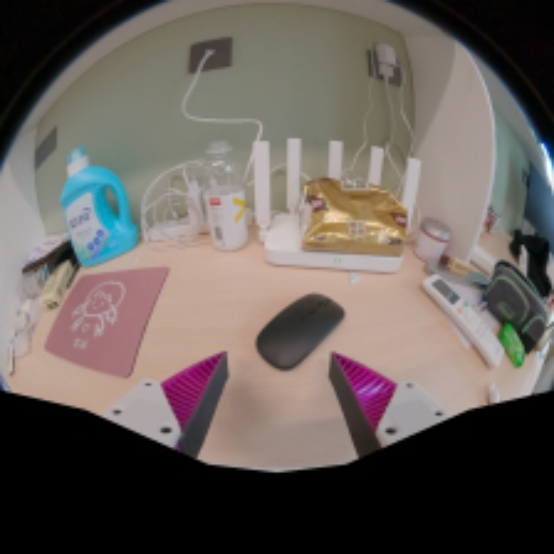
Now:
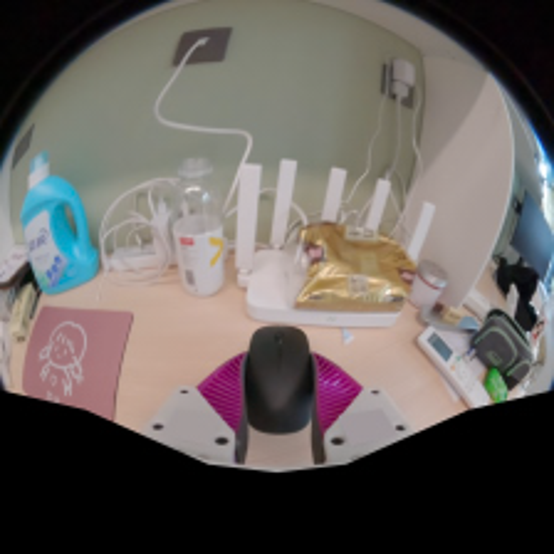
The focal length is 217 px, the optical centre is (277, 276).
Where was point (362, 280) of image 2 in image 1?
[360, 224]
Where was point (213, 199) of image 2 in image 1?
[235, 172]
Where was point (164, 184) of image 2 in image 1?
[195, 167]
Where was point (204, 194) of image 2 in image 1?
[227, 166]
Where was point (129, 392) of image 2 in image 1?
[159, 322]
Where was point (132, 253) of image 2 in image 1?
[169, 225]
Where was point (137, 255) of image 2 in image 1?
[173, 226]
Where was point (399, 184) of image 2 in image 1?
[400, 154]
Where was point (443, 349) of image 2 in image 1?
[450, 294]
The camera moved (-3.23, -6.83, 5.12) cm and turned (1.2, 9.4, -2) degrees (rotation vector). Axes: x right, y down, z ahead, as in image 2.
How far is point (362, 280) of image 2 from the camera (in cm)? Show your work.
Match in image 1: (360, 224)
Lens distortion: too large to triangulate
Estimated depth ≈ 24.9 cm
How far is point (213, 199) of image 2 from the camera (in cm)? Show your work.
Match in image 1: (235, 172)
Lens distortion: too large to triangulate
Estimated depth ≈ 23.4 cm
